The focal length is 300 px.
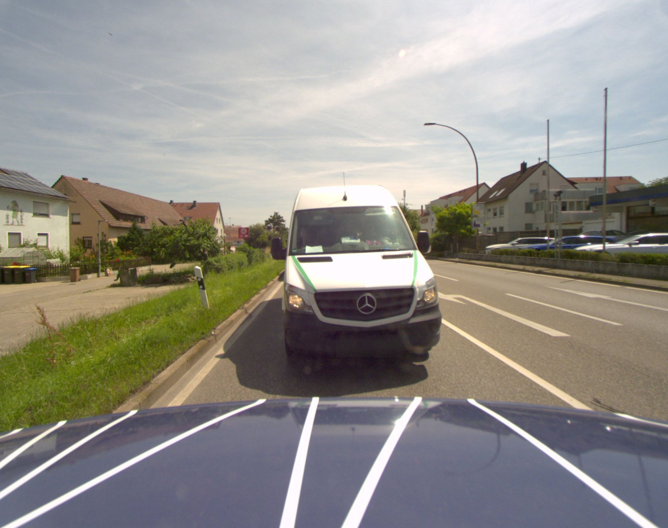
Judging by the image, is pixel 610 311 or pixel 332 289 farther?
pixel 610 311

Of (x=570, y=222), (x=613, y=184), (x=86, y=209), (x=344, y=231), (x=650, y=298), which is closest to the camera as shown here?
(x=344, y=231)

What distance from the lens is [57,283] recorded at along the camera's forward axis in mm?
18632

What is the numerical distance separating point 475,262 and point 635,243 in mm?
7598

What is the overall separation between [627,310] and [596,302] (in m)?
0.99

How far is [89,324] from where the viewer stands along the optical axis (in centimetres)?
688

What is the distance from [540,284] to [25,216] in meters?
35.6

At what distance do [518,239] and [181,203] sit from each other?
226 ft

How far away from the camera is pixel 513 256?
1759 cm

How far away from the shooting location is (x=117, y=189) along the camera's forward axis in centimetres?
4216

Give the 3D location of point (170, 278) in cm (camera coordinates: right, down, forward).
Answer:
(-968, 80, 1735)

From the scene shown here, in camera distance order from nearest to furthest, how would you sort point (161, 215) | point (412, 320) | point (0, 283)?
1. point (412, 320)
2. point (0, 283)
3. point (161, 215)

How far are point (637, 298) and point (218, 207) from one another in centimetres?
7254

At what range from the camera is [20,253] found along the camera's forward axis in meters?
20.1

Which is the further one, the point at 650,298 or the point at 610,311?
the point at 650,298

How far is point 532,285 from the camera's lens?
35.7 ft

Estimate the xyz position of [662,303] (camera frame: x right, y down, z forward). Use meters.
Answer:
(7.72, 0.91, 7.75)

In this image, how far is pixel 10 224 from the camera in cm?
2240

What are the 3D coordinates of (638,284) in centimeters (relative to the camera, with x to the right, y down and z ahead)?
(931, 60, 997)

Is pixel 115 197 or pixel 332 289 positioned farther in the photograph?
pixel 115 197

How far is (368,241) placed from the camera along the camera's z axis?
17.2 feet

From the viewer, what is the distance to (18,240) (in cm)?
2323

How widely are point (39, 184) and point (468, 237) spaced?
39.3 m
